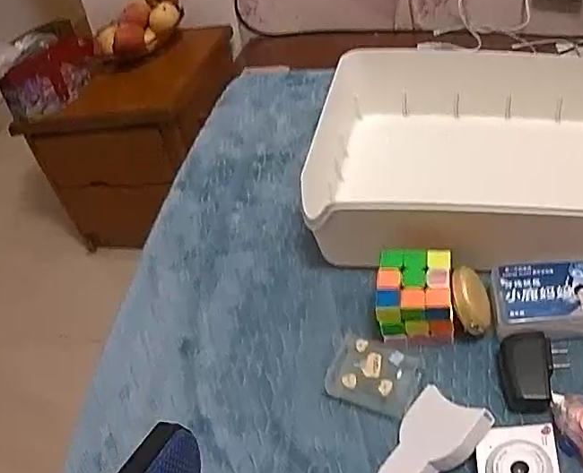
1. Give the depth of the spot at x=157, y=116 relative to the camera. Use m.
1.137 m
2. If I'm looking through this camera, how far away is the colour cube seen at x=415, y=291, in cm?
37.3 cm
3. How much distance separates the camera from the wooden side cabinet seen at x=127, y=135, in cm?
119.6 cm
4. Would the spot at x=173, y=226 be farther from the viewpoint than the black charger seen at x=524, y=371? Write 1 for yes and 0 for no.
1
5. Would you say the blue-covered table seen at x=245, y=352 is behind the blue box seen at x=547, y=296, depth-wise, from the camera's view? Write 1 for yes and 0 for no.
1
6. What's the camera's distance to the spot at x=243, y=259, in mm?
499 mm
